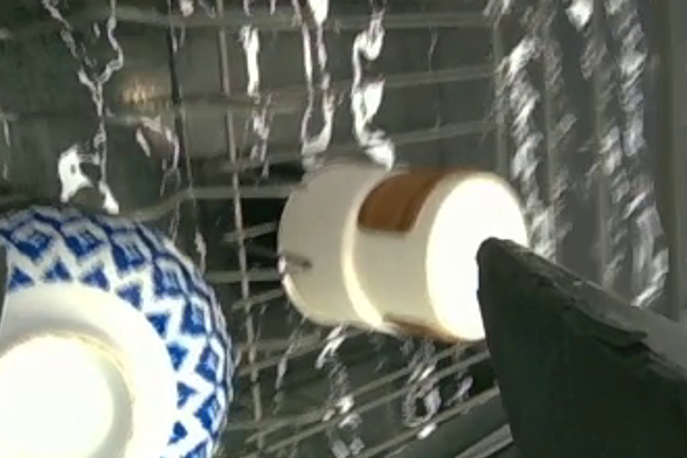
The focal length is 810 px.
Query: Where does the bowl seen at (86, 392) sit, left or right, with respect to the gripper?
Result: left
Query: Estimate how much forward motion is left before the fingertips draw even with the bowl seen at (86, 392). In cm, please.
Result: 1.3
